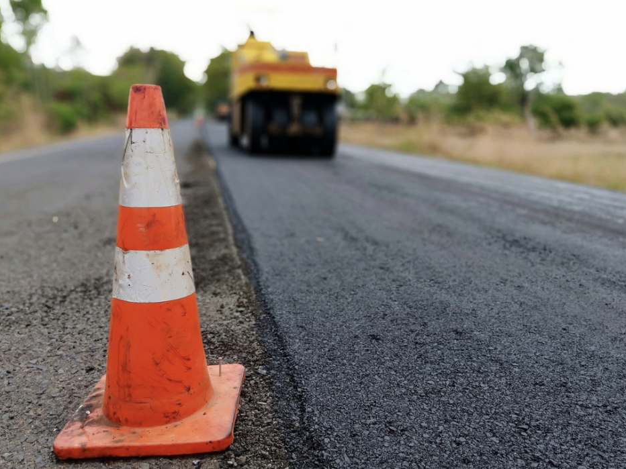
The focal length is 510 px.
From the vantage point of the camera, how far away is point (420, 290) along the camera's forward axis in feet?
8.91

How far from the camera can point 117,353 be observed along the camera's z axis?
1.66 metres

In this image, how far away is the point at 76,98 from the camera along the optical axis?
141 feet

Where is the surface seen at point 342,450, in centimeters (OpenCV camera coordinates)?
(9, 63, 147)

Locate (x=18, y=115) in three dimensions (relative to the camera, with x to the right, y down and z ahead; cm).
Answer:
(-1281, -517, 2212)

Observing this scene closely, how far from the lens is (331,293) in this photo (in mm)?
2697

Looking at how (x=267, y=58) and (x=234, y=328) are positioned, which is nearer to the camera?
(x=234, y=328)

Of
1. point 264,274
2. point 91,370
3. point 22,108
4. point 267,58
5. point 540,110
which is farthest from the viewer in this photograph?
point 540,110

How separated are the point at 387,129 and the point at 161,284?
2647 centimetres

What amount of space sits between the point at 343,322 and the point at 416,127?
65.1ft

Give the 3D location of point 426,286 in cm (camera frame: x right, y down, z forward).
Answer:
(62, 29, 279)

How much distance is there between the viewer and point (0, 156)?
12436 mm

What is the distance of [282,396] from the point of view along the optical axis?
1.76 metres

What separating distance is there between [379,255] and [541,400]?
1786 millimetres

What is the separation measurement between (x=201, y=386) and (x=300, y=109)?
31.6 ft

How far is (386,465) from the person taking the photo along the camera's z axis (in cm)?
141

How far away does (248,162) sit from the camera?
969cm

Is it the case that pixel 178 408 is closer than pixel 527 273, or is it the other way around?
pixel 178 408

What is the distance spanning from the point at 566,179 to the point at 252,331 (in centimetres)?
851

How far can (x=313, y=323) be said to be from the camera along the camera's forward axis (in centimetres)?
231

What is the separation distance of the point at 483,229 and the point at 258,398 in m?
2.98

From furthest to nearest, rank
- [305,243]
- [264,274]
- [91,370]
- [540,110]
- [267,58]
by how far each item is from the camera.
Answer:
1. [540,110]
2. [267,58]
3. [305,243]
4. [264,274]
5. [91,370]

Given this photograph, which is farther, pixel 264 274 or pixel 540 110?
pixel 540 110
